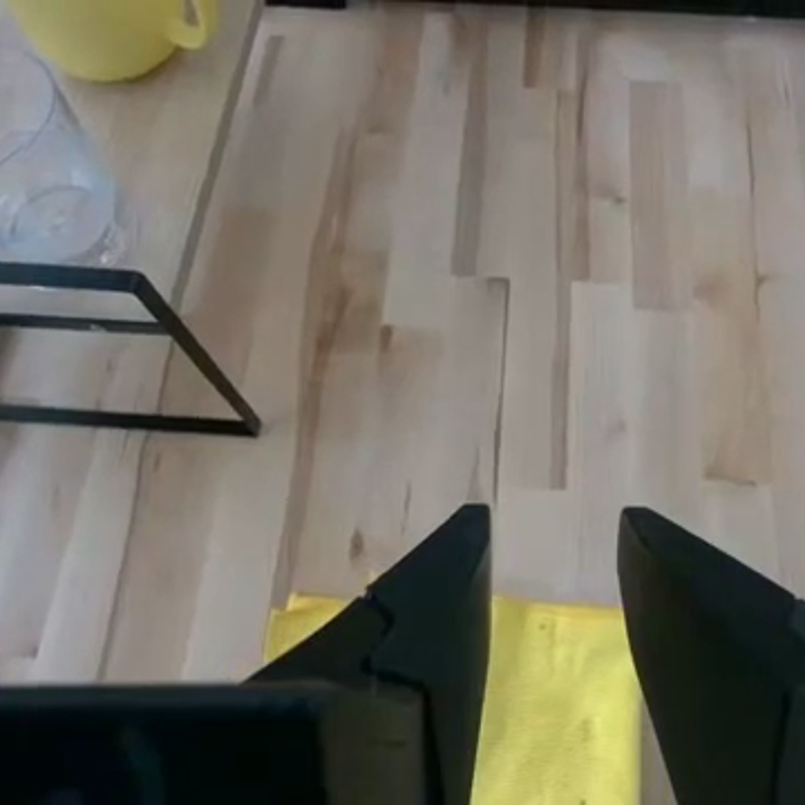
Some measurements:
**Question:** how far up or down should you move the gripper, in its own frame, to line up on the yellow mug at (x=106, y=36)? In cm, please.
**Answer:** Up 11.0 centimeters.

**Question:** How much lateral travel brings the tool tip in line with the yellow mug at (x=106, y=36)? In cm, please.
**Answer:** Left 20.8 centimeters.

**Question:** by how far is the cloth at (x=557, y=756) above or below the gripper axis in the wrist cam image
In cm, please.
**Answer:** Down 25.9 centimeters.

**Question:** Along the gripper's forward direction, how far do the fingertips have left to the yellow mug at (x=106, y=36)? In cm, please.
**Answer:** 31.2 centimeters.

**Question:** how much further does the gripper need to advance to be level with the cloth at (x=557, y=756)
In cm, please.
**Answer:** 21.2 centimeters.

